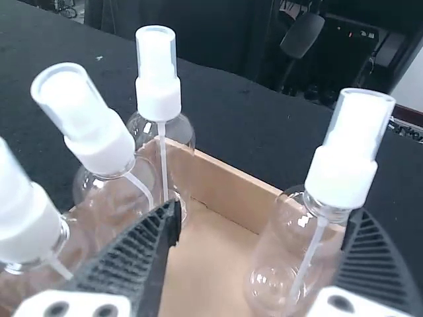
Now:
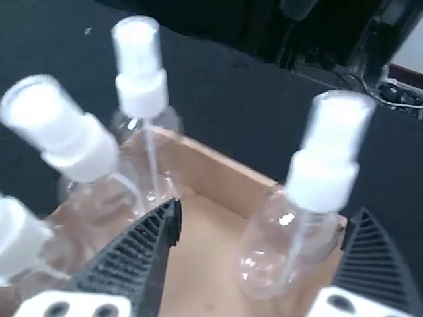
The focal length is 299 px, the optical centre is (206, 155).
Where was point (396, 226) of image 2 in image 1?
[411, 244]
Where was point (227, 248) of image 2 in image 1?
[238, 265]
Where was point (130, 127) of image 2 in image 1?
[146, 131]
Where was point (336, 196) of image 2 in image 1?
[356, 191]
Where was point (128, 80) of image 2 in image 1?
[147, 82]
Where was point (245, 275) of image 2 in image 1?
[256, 291]
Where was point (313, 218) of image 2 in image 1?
[331, 218]
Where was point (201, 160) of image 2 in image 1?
[212, 172]
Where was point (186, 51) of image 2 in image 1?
[195, 76]
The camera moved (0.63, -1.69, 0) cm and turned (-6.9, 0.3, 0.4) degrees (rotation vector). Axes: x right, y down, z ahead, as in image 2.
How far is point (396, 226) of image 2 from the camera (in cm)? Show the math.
In image 1: (411, 244)
Lens distortion: small
Corrected for the turn = (411, 244) rotated by (6.9, -0.3, -0.4) degrees = (404, 204)
Disparity in y = 204 − 226 = -22 px
Pixels from centre = 204 − 155 = 49 px
Depth = (focal length × move down − pixels from centre × move ahead) ÷ disparity = (299 × (-1.69) − 49 × 0) ÷ (-22) = (-505.31 − 0) ÷ (-22) = -505.31 ÷ (-22) = 23.0 cm
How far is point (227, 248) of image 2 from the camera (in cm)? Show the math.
In image 1: (238, 265)
Lens distortion: small
Corrected for the turn = (238, 265) rotated by (6.9, -0.3, -0.4) degrees = (236, 225)
Disparity in y = 225 − 248 = -23 px
Pixels from centre = 225 − 155 = 70 px
Depth = (focal length × move down − pixels from centre × move ahead) ÷ disparity = (299 × (-1.69) − 70 × 0) ÷ (-23) = (-505.31 − 0) ÷ (-23) = -505.31 ÷ (-23) = 22.0 cm
